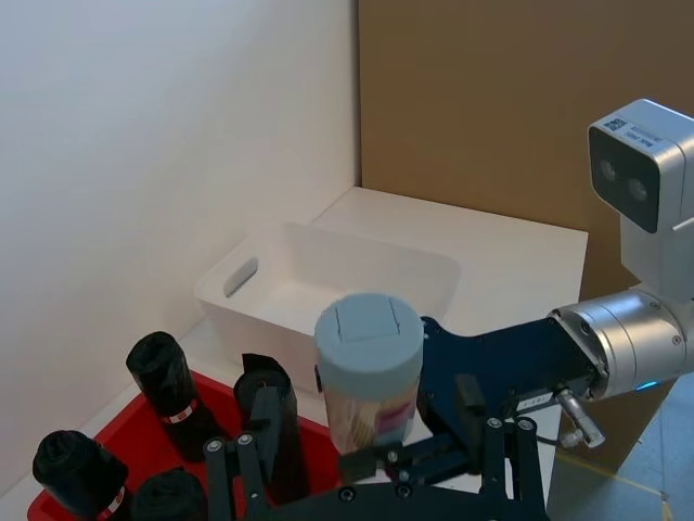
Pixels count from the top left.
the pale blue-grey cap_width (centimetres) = 4.4
